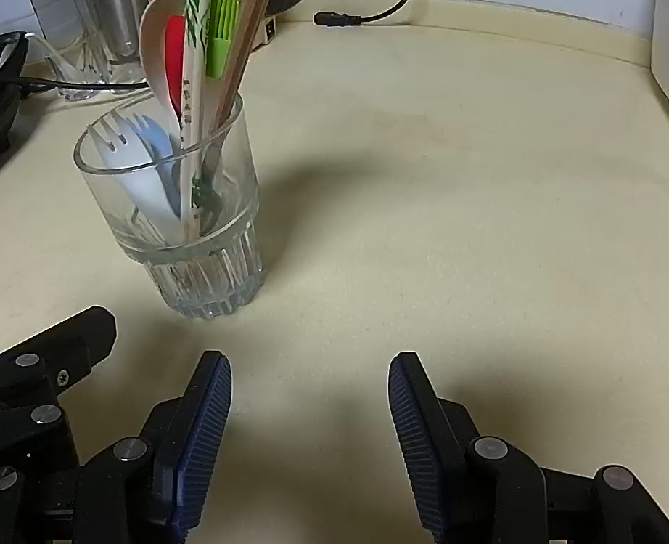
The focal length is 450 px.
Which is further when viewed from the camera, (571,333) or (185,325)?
(185,325)

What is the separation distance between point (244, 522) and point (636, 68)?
639mm

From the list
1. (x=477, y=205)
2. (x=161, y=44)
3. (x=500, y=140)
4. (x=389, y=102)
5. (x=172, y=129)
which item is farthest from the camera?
(x=389, y=102)

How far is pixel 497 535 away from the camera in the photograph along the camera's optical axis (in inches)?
2.30

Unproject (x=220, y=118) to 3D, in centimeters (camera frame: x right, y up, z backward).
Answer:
(-4.7, 6.4, -17.5)

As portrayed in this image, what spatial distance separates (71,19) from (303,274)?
2.041 ft

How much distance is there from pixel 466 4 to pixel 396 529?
581 mm

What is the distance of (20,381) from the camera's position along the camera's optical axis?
0.09 m

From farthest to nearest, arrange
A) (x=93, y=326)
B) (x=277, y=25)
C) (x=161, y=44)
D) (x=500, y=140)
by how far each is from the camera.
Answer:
(x=277, y=25) → (x=500, y=140) → (x=161, y=44) → (x=93, y=326)

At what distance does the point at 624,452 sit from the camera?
16.7 centimetres

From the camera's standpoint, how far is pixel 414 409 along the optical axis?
0.10 meters

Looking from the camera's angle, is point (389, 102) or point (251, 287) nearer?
point (251, 287)

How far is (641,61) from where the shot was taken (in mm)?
450

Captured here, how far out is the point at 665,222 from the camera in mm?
263

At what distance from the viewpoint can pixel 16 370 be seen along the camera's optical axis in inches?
3.56

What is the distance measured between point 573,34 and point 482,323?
0.48 meters

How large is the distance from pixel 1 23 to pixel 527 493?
2.723 feet

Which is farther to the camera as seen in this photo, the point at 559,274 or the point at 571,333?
the point at 559,274

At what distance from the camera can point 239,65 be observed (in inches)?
6.11

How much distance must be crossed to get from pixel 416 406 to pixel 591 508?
0.05 metres

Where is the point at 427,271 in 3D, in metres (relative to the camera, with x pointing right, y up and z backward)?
(0.053, 0.000, -0.254)

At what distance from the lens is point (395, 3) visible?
51.9 cm

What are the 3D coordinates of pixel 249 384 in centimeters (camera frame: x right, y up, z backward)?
(-4.1, -5.5, -21.2)
